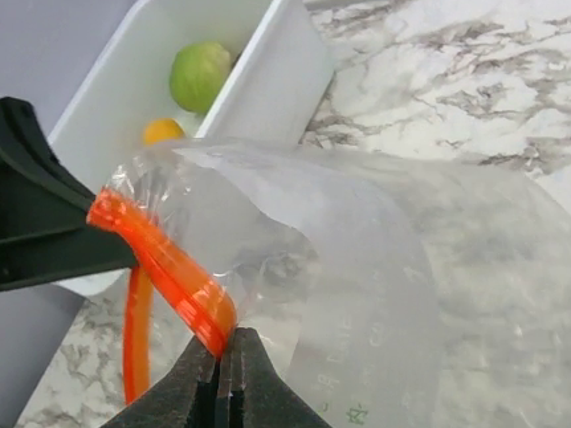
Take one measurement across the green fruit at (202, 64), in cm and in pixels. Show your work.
Real size ≈ 9.4 cm
Opposite edges: (180, 105), (215, 42)
Size in pixels = √((215 − 180)² + (105 − 42)²) = 72 px
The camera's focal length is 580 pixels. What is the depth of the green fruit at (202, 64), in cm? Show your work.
Distance from the camera = focal length × real size ÷ size in pixels = 580 × 9.4 ÷ 72 = 75.7 cm
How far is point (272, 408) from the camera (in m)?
0.09
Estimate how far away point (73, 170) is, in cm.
77.0
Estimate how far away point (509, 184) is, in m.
0.50
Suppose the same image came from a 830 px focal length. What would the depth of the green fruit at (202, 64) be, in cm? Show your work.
Distance from the camera = focal length × real size ÷ size in pixels = 830 × 9.4 ÷ 72 = 108.4 cm
